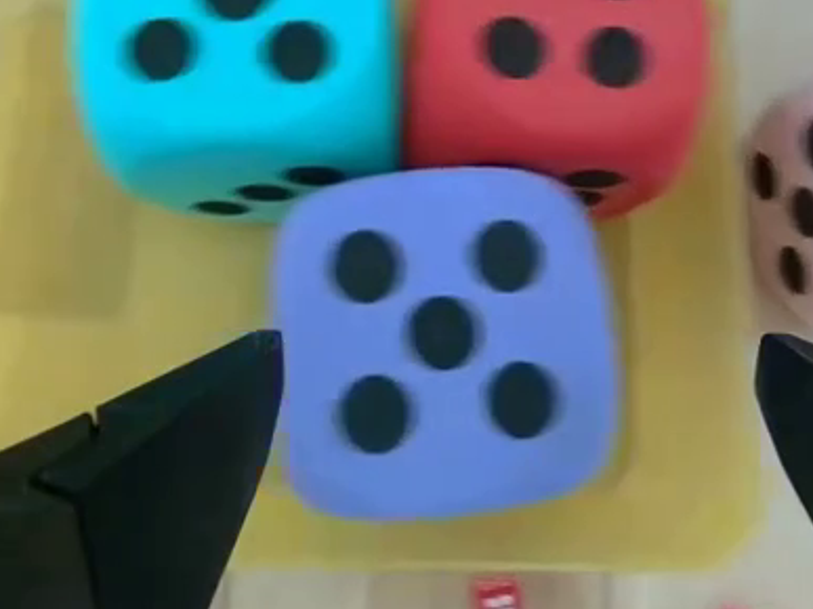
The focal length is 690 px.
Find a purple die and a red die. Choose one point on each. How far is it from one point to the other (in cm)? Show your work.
Purple die: pixel (442, 303), depth ≈ 15.5 cm
Red die: pixel (557, 70), depth ≈ 16.9 cm
Difference across the image ≈ 6.3 cm
Depth difference = 16.9 − 15.5 = 1.4 cm
Distance = √(difference across the image² + depth difference²) = √(6.3² + 1.4²) = 6.5 cm
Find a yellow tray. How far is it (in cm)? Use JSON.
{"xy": [3, 292], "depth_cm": 22.6}
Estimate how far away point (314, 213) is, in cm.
16.0
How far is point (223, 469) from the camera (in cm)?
8.6
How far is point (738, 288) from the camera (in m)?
0.247
